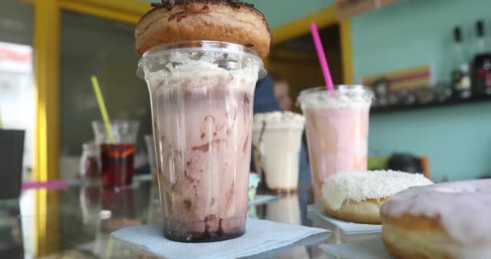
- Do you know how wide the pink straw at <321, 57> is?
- 0.007 m.
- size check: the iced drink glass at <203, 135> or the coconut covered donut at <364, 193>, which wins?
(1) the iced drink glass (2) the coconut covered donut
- 1
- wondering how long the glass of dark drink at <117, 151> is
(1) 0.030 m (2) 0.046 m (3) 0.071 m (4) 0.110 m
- 4
